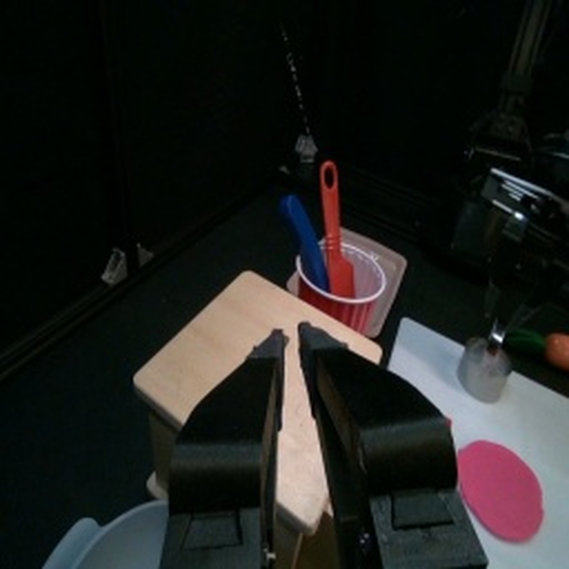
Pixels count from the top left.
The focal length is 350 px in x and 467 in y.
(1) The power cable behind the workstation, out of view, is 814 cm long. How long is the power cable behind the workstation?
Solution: The power cable behind the workstation is 814 cm long.
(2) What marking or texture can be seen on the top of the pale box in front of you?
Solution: A light wood grain
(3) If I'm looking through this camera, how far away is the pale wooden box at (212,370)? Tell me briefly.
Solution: Somewhere near 27.5 centimeters.
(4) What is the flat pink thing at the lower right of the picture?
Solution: It is a flat, rounded pink piece that looks like rolled-out modelling dough, lying on a white surface.
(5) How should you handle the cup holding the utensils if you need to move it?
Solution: Grip it gently and keep it upright so the thin plastic isn't crushed and the utensils don't fall out.
